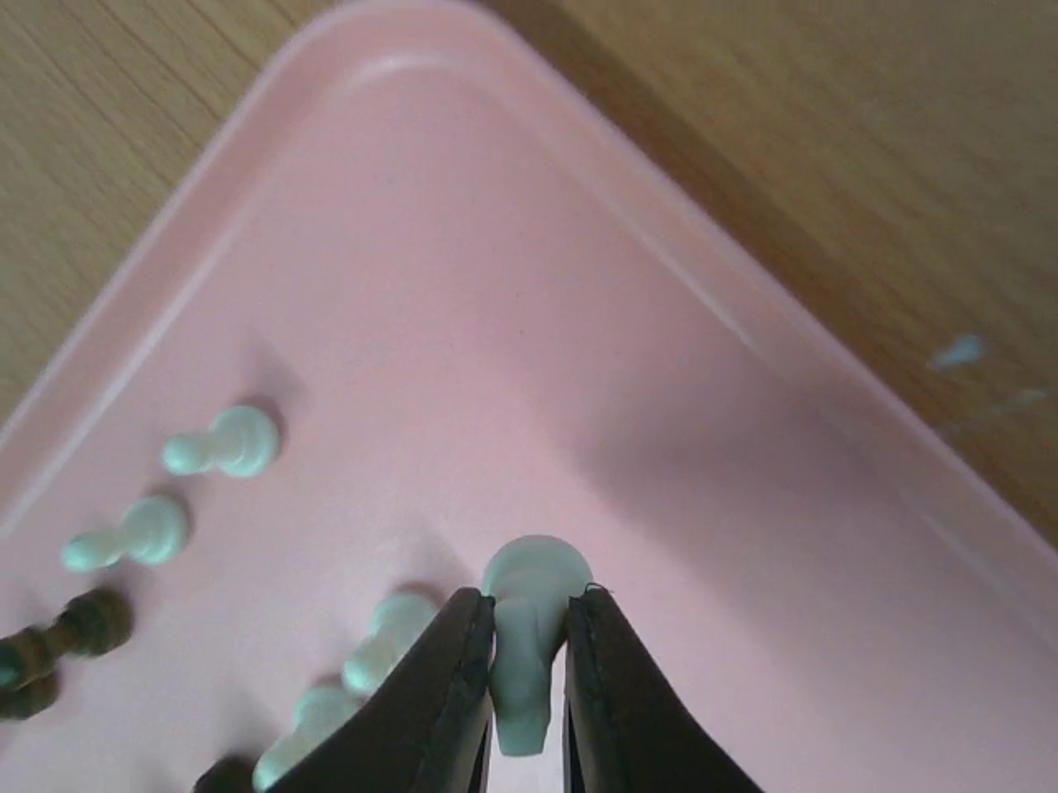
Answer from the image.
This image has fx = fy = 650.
What's the overall length of the white pawn @ (240, 441)?
2.2 centimetres
What distance separates the white pawn @ (240, 441) from the camera?
13.6 centimetres
